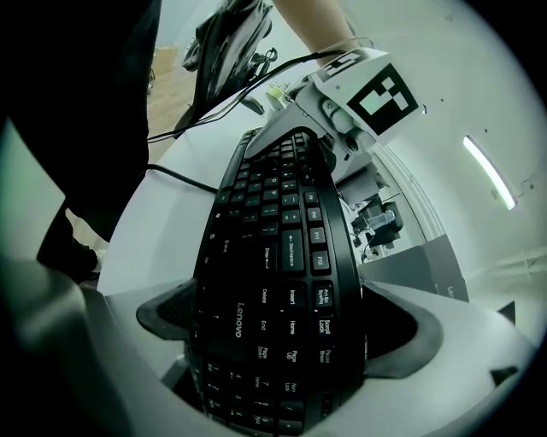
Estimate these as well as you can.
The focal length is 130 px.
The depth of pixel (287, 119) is 10.8 cm.
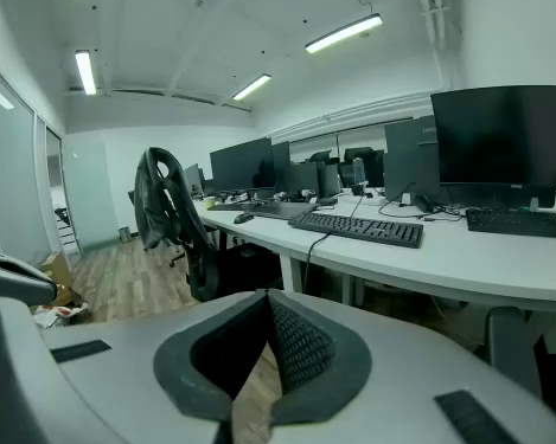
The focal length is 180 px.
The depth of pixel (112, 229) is 293.1 cm.
